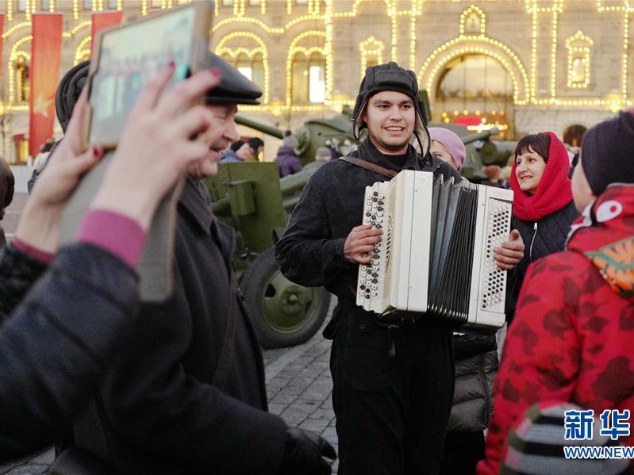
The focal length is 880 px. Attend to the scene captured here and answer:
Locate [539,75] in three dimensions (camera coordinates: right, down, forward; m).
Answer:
(9.92, -7.23, 38.99)

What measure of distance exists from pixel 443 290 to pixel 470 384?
2.26 feet

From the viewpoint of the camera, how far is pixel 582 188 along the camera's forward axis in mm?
2268

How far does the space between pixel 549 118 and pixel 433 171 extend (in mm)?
37149

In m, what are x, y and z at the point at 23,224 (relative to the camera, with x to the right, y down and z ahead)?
(-0.51, -0.02, 1.52)

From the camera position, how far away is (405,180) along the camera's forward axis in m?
3.20

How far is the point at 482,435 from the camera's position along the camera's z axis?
3879 mm

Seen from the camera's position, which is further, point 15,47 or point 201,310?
point 15,47

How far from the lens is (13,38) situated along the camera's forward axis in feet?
146

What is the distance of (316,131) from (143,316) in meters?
12.3

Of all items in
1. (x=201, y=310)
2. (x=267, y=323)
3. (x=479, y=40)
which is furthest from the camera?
(x=479, y=40)

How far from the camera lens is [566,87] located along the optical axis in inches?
1534

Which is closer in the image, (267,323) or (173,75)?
(173,75)

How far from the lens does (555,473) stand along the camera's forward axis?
1.85 metres

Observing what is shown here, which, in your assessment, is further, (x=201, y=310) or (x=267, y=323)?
(x=267, y=323)

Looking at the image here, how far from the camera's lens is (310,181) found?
360 centimetres

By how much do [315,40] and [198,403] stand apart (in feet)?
138

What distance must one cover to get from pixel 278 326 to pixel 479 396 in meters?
3.90

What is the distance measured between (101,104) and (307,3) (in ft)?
140

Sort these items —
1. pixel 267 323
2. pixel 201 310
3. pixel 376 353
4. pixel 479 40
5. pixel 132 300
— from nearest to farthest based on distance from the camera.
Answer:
pixel 132 300 → pixel 201 310 → pixel 376 353 → pixel 267 323 → pixel 479 40

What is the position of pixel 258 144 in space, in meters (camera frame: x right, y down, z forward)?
(-0.90, -1.43, 13.54)

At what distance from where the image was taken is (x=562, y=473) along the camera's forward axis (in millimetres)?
1848

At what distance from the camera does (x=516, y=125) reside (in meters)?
39.4
